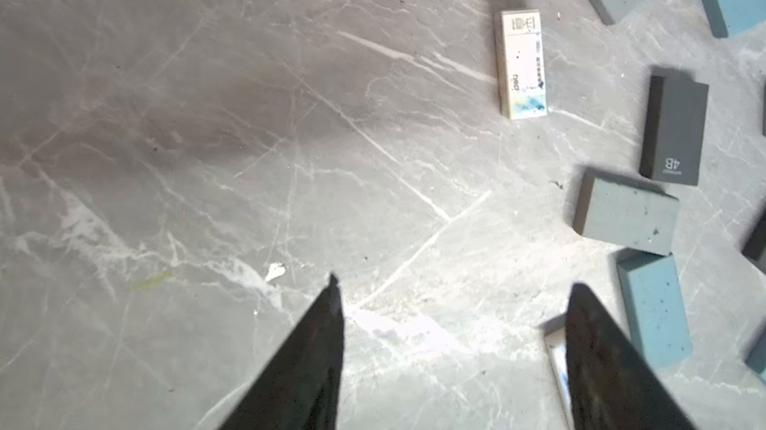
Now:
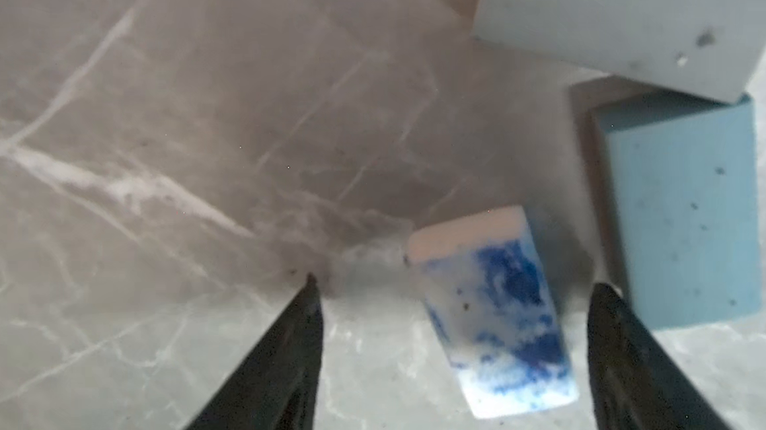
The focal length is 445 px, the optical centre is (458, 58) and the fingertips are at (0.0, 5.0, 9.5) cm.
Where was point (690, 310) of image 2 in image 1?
[668, 356]
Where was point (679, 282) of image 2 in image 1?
[662, 340]
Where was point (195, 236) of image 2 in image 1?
[437, 355]
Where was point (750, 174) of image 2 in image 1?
[678, 285]
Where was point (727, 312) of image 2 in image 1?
[681, 354]
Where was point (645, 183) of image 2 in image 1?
[643, 292]
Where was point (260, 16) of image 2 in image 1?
[491, 231]
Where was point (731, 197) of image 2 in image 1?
[673, 295]
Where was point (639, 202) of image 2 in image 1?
[642, 302]
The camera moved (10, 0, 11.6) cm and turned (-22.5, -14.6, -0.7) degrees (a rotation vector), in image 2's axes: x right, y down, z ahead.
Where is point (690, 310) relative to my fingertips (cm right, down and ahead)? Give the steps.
Same point in image 1: (668, 356)
Lens distortion: small, but non-square pixels can throw off triangulation
Depth by eye ≈ 8.7 cm
Right of the camera ≈ 4.6 cm
Down from the camera ≈ 4.7 cm
Offset = (right, down, depth) - fingertips = (4.6, 4.7, 8.7) - (0.0, 5.0, 9.5) = (4.6, -0.3, -0.8) cm
Between the fingers? maybe
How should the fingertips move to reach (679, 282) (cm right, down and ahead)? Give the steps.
Same point in image 1: (662, 340)
Lens distortion: small, but non-square pixels can throw off triangulation
Depth by eye ≈ 8.5 cm
Right of the camera ≈ 4.2 cm
Down from the camera ≈ 4.0 cm
Offset = (right, down, depth) - fingertips = (4.2, 4.0, 8.5) - (0.0, 5.0, 9.5) = (4.2, -1.0, -1.0) cm
Between the fingers? maybe
